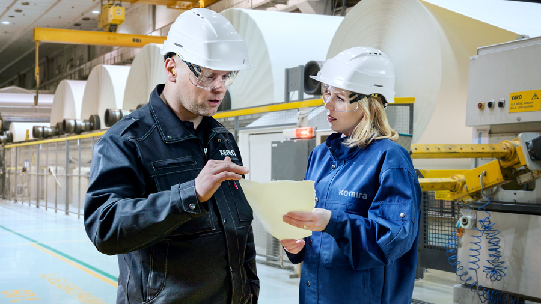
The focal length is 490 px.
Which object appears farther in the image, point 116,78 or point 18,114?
point 18,114

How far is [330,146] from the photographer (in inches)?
81.0

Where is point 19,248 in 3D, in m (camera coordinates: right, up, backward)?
(-4.11, -1.58, -7.96)

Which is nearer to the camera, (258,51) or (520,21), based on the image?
(520,21)

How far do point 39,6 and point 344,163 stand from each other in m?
20.4

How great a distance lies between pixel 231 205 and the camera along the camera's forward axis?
1.83m

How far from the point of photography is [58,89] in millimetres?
16906

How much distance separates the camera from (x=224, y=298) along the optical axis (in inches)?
68.5

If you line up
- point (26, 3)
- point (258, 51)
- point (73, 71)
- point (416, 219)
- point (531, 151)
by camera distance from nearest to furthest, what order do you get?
point (416, 219) → point (531, 151) → point (258, 51) → point (26, 3) → point (73, 71)

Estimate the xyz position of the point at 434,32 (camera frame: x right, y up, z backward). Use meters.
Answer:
(1.55, 1.13, -4.57)

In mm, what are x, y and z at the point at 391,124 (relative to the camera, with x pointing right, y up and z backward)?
(1240, 281, -5000)

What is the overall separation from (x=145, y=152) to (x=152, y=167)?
56 mm

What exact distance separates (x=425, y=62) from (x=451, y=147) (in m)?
1.73

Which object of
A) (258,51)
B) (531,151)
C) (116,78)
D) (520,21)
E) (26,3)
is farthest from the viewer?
(26,3)

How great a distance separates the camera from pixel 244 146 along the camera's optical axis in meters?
6.95

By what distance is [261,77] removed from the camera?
278 inches

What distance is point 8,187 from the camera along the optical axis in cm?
1777

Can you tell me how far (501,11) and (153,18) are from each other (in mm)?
15734

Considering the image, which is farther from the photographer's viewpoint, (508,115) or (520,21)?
(520,21)

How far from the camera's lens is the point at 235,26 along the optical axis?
297 inches

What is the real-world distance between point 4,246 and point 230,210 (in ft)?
25.6

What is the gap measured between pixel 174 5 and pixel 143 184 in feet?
48.8

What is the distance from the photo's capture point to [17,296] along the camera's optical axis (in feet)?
17.0
